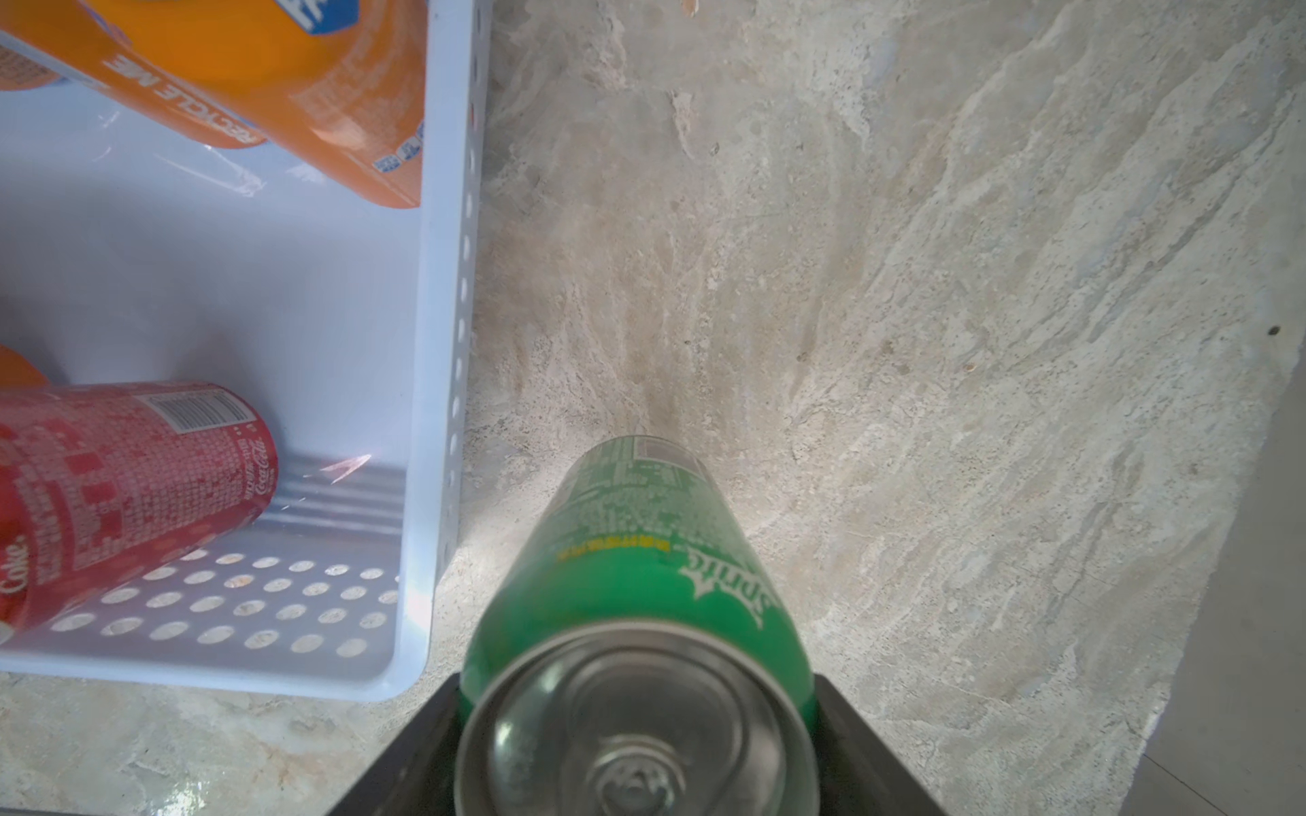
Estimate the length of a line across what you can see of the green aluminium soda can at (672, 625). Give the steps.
Physical size ≈ 5.3 cm
Edges: (477, 625), (794, 625)
Size in pixels = 794 - 477 = 317 px
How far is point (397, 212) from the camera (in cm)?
19.7
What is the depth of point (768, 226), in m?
0.209
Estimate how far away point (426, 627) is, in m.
0.143
